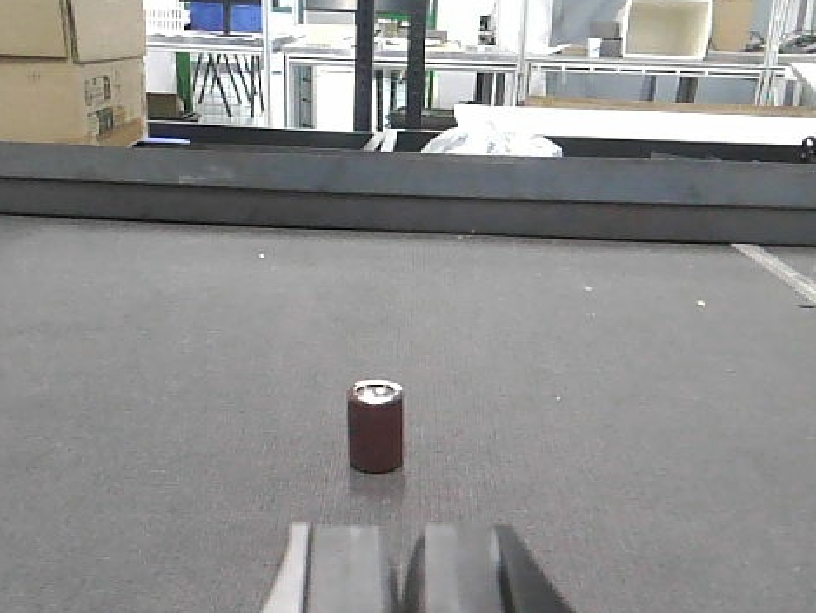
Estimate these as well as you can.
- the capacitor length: 0.050 m.
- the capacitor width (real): 0.028 m.
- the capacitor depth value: 0.446 m.
